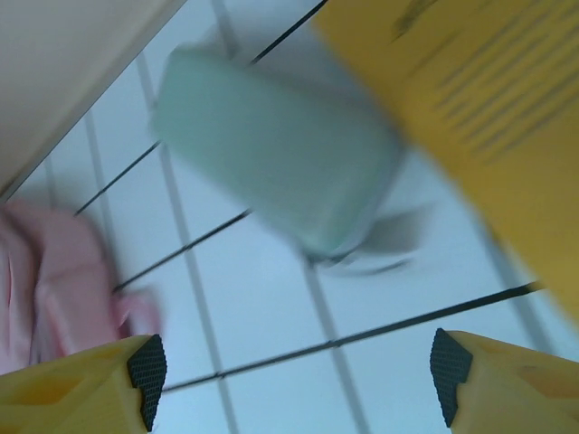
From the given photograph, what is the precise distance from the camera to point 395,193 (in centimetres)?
19.5

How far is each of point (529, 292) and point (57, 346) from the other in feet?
1.049

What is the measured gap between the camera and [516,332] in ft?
0.529

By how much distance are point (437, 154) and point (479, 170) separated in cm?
2.1

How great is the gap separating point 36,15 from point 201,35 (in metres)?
0.153

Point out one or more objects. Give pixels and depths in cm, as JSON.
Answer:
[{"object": "yellow book", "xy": [479, 99], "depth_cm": 16.3}, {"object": "mint-green case", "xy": [280, 145], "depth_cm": 18.4}]

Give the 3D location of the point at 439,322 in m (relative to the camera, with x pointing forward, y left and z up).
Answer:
(0.180, -0.076, -0.051)

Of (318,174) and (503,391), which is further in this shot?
(318,174)

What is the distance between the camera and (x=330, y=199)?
168 millimetres

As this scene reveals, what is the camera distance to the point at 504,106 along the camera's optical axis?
0.157 meters

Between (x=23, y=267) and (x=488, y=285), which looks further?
(x=23, y=267)

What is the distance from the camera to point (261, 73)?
20.1 cm

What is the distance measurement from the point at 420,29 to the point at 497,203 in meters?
0.097

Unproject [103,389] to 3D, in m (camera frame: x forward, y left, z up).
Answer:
(0.066, 0.035, -0.032)

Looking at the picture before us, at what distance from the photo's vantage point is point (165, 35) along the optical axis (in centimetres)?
31.6

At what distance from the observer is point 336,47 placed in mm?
206

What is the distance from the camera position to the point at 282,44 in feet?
0.798

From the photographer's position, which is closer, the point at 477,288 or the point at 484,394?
the point at 484,394
